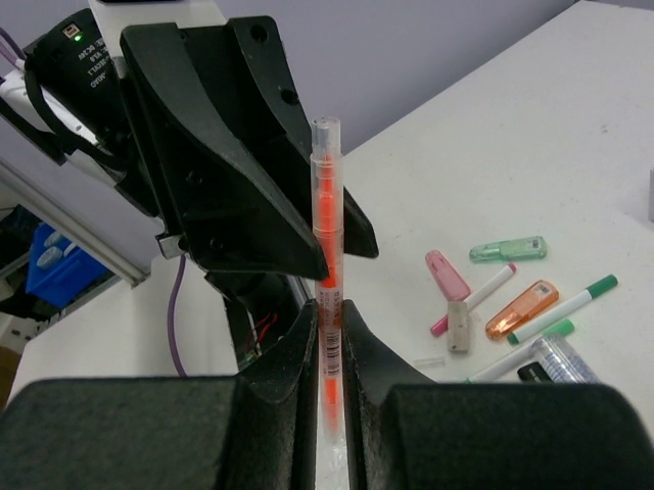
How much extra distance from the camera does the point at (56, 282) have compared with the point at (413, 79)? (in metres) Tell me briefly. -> Around 0.173 meters, I think.
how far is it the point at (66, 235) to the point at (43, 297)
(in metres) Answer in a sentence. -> It's about 0.370 meters.
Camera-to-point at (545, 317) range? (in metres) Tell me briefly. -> Close to 0.405 meters.
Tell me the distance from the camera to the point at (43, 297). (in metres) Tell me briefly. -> Close to 0.954 meters.
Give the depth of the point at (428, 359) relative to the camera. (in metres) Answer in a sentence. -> It's roughly 0.442 meters from the lens.
